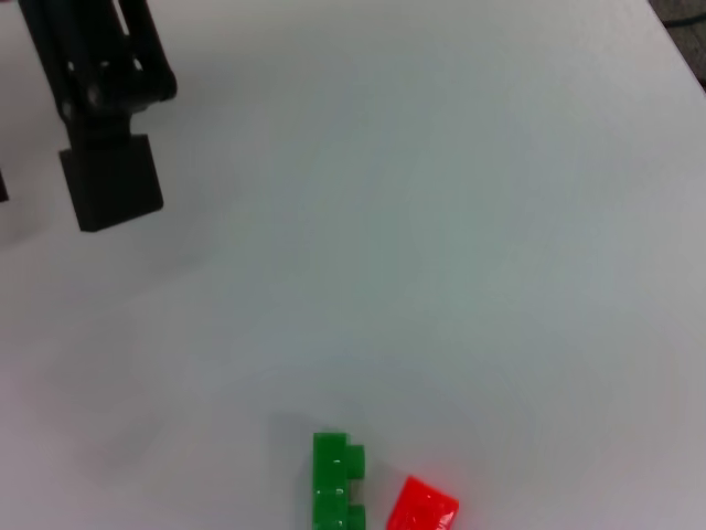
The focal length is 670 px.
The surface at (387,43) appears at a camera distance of 22.7 cm.
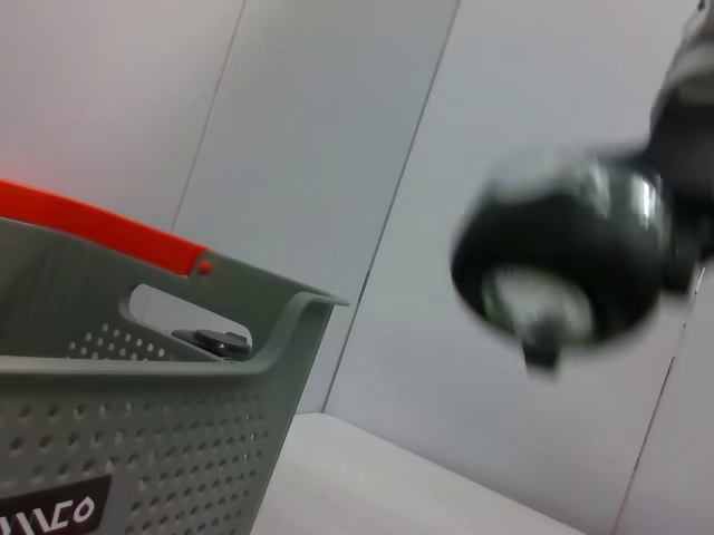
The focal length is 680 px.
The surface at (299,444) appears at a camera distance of 73.6 cm.
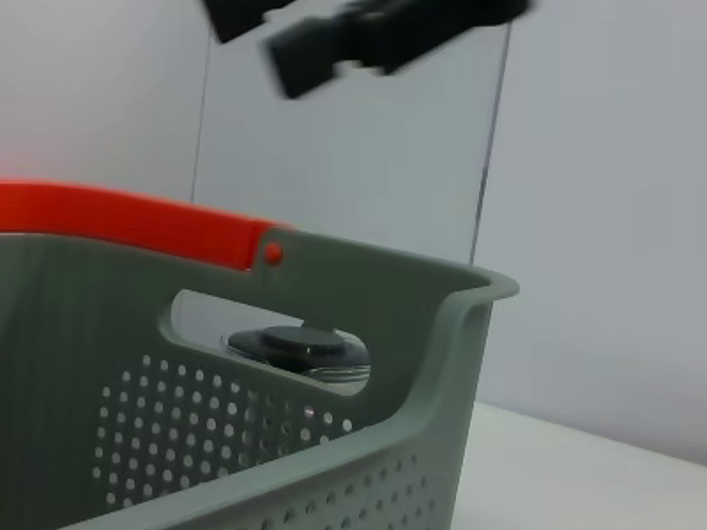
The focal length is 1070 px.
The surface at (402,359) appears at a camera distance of 42.4 cm.
